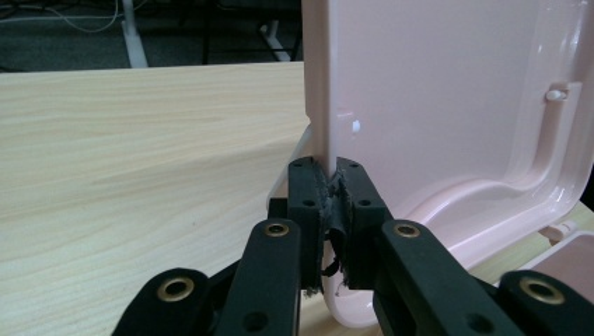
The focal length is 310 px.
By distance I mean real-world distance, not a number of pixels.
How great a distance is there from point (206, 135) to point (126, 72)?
5.70 inches

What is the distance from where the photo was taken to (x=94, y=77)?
361mm

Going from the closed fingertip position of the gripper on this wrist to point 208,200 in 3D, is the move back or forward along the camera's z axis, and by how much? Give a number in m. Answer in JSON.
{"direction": "forward", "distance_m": 0.177}

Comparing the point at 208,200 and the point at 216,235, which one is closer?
the point at 216,235

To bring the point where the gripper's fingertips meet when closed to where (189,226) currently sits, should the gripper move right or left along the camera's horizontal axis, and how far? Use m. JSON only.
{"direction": "left", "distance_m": 0.104}

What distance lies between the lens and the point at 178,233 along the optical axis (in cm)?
26.2

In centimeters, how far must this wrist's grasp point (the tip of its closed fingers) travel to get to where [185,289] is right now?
6.4

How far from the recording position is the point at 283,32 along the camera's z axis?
183.8cm

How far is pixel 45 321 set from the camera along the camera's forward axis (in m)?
0.200

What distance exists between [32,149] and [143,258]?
6.16 inches

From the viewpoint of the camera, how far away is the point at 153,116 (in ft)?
1.129

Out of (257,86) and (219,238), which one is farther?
(257,86)

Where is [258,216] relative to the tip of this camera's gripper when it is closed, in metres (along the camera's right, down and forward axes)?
(-0.047, 0.039, 0.180)

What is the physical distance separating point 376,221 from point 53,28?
1.847 m

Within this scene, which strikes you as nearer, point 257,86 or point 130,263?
point 130,263

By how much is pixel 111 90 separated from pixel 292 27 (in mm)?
1693

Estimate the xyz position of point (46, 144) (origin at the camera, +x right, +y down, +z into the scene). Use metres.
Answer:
(-0.237, -0.022, 0.285)

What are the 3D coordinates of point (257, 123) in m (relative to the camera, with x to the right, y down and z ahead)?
(-0.050, -0.055, 0.382)

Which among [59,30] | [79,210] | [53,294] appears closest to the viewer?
[53,294]

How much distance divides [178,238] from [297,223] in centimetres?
21.0

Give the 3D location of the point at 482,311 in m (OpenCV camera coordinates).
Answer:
(0.031, 0.024, 0.050)

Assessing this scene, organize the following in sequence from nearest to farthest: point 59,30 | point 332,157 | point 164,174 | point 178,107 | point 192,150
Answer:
point 332,157
point 164,174
point 192,150
point 178,107
point 59,30

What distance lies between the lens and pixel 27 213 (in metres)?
0.241

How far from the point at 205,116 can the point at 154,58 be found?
4.216 ft

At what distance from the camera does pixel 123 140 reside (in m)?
0.311

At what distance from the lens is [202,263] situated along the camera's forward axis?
0.820ft

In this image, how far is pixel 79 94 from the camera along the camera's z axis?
0.337 meters
